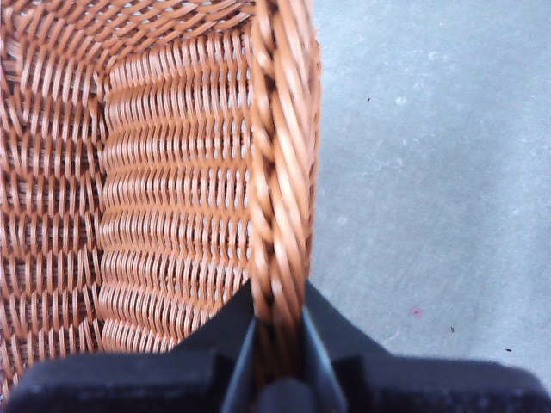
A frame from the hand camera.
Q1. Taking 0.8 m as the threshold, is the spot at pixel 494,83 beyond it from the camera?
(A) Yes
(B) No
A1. B

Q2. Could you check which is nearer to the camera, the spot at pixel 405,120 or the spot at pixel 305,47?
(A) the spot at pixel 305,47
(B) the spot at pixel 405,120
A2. A

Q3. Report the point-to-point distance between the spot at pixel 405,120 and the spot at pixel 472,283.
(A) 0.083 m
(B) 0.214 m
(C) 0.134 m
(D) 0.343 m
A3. B

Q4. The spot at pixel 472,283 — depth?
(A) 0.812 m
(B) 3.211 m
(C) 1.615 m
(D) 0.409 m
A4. D

